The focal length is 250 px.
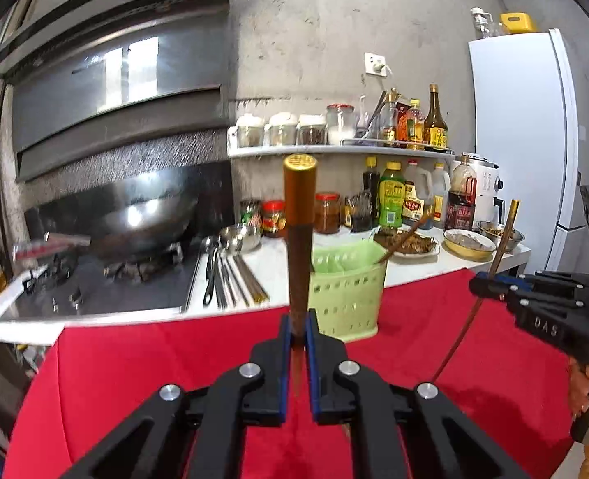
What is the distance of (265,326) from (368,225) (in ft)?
1.902

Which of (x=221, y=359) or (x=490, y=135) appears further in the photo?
(x=490, y=135)

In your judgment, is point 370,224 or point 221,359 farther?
point 370,224

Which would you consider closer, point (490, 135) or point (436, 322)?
point (436, 322)

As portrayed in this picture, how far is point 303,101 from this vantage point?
0.750m

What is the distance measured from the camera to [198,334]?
0.387 m

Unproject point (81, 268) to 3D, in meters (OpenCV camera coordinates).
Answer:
(-0.707, 0.077, 0.619)

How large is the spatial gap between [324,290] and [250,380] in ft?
0.875

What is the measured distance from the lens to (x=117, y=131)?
1.985ft

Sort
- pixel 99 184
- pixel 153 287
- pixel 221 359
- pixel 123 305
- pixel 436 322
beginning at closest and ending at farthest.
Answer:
pixel 221 359 < pixel 436 322 < pixel 123 305 < pixel 153 287 < pixel 99 184

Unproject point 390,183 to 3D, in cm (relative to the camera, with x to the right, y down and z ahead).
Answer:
(34.2, -20.3, 84.7)

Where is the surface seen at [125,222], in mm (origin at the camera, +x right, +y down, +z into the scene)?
(-520, -64, 658)

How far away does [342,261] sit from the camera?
408 millimetres

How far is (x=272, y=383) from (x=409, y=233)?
0.278 m

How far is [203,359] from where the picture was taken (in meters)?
0.335

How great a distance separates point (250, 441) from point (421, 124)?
3.199ft

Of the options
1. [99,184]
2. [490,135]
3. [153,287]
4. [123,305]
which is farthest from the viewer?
[490,135]

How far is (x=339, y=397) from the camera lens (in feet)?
0.217

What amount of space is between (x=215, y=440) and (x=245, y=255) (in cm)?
66.5

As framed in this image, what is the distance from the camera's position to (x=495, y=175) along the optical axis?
2.453ft

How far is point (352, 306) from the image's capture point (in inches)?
13.95

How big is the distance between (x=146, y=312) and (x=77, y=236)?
219 mm

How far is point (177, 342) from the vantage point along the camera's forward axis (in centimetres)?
36.5
